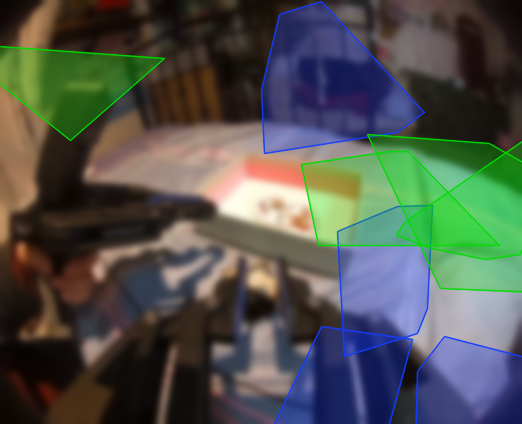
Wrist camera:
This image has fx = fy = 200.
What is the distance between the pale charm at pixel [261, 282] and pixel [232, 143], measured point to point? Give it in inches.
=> 14.3
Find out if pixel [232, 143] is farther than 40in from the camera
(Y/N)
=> N
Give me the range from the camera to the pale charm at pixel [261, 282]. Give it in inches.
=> 5.9
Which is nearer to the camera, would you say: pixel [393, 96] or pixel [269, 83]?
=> pixel [393, 96]
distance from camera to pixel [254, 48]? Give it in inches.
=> 68.3
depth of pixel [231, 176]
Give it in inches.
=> 12.5
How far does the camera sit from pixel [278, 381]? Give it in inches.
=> 4.4
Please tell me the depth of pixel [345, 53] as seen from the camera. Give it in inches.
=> 22.2
